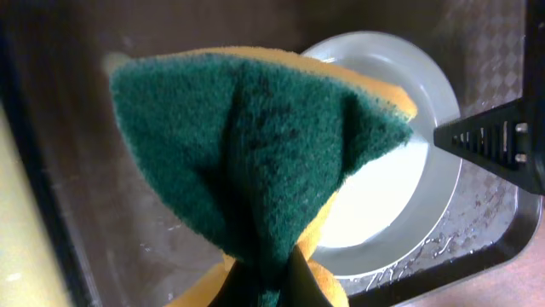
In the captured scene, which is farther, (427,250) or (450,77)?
(427,250)

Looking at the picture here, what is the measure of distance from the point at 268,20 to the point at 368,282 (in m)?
0.243

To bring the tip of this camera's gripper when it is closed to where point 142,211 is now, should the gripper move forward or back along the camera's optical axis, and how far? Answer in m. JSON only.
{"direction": "forward", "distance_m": 0.103}

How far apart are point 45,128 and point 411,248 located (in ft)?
1.013

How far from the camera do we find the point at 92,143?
7.25 inches

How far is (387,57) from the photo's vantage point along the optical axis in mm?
226

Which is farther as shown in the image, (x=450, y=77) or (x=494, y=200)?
(x=494, y=200)

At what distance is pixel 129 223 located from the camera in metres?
0.197

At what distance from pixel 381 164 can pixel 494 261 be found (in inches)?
7.34

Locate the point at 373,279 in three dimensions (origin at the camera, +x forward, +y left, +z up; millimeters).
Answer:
(258, -94, -118)

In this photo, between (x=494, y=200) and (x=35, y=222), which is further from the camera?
(x=494, y=200)

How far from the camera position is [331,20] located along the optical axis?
21.5 cm

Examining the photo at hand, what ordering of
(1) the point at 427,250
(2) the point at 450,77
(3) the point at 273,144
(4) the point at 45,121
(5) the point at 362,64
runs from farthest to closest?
(1) the point at 427,250 > (2) the point at 450,77 > (5) the point at 362,64 > (4) the point at 45,121 > (3) the point at 273,144

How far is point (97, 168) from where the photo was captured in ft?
0.613

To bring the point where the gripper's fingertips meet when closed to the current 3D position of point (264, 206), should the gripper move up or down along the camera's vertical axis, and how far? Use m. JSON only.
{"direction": "up", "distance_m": 0.020}

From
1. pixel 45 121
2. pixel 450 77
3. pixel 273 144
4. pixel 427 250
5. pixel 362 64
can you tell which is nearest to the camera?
pixel 273 144

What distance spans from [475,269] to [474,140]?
16.1 centimetres

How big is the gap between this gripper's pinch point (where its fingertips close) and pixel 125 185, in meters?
0.143

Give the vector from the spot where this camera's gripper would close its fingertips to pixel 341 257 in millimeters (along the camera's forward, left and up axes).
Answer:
(151, -62, -59)

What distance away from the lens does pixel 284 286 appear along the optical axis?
6.4cm

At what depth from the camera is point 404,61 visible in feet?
0.751

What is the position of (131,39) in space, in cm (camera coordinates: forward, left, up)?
(18.2, 9.4, 7.6)

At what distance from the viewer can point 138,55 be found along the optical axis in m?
0.185

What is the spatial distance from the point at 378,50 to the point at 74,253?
0.272 meters

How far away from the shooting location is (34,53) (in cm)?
16.9

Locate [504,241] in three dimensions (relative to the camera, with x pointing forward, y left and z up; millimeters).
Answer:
(295, -249, -95)

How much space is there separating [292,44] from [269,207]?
16.8cm
